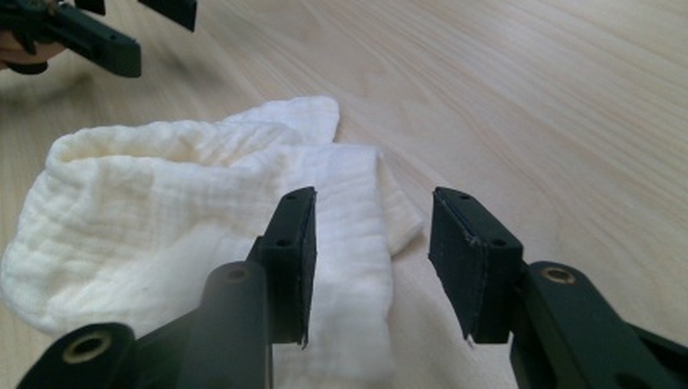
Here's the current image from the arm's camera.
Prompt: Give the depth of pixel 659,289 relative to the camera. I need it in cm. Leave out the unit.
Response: 12.9

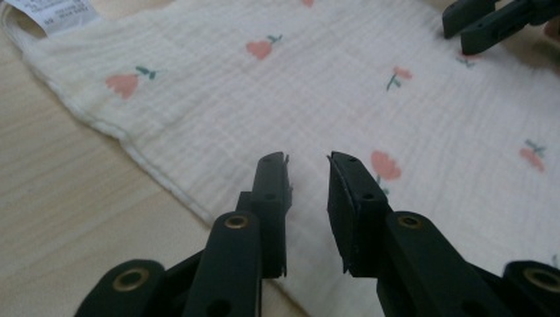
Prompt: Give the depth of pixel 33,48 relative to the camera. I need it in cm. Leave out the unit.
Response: 14.3

